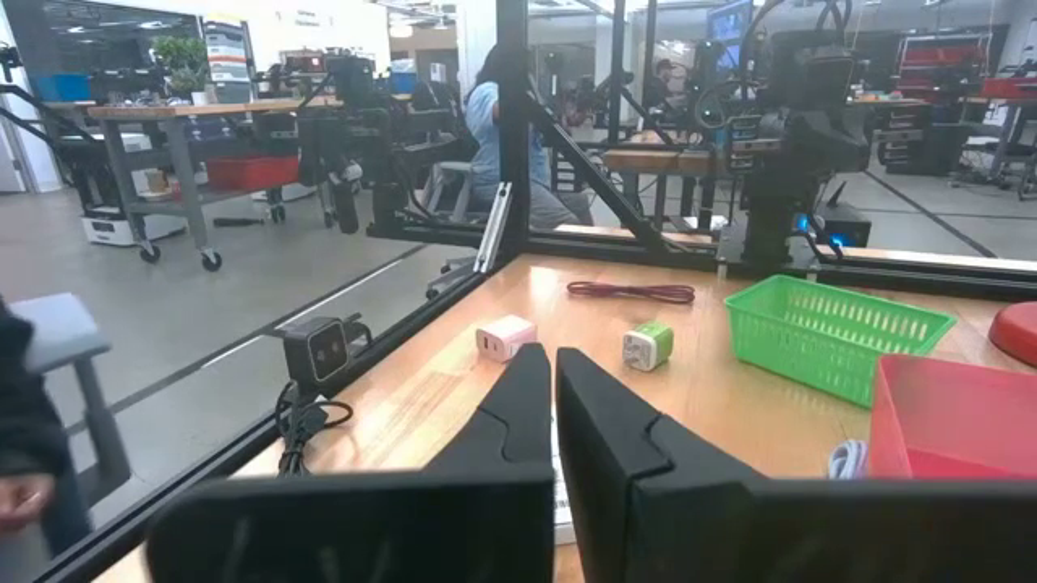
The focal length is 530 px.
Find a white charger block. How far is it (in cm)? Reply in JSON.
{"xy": [509, 332], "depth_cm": 49.3}
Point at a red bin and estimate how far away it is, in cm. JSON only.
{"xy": [951, 410], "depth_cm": 34.6}
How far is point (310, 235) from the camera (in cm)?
408.2
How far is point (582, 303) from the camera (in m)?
0.63
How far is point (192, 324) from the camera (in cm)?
256.3
